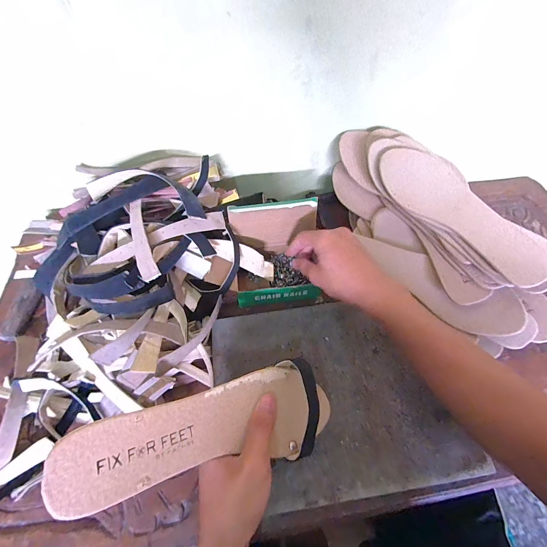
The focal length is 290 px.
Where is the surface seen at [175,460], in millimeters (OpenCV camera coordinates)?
(-74, 140, 214)

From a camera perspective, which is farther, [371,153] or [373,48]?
[371,153]

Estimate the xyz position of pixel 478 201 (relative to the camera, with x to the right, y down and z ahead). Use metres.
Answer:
(0.254, -0.089, 0.355)

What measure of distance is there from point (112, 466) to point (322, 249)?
261mm

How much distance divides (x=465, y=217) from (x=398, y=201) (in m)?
0.081

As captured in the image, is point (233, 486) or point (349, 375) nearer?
point (233, 486)

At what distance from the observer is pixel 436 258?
0.380 meters

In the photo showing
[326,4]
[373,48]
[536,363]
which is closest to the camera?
[326,4]

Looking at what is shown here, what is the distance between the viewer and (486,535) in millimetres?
394

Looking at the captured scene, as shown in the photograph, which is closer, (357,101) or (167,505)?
(167,505)

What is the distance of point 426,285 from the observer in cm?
37.7

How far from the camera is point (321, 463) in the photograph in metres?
0.306

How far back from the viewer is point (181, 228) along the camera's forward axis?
12.75 inches

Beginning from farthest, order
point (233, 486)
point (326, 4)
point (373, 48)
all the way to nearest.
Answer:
point (373, 48) → point (326, 4) → point (233, 486)

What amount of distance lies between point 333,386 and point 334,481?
0.307 ft

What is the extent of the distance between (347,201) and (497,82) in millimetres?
1101

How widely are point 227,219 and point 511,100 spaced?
51.81 inches

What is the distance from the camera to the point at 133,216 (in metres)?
0.314

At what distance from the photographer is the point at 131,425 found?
207 mm

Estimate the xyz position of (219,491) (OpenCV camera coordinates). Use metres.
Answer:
(-0.042, 0.170, 0.223)

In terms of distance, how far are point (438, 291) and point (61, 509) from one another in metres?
0.412

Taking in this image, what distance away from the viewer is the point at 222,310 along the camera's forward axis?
408mm

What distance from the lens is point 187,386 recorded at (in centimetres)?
35.1
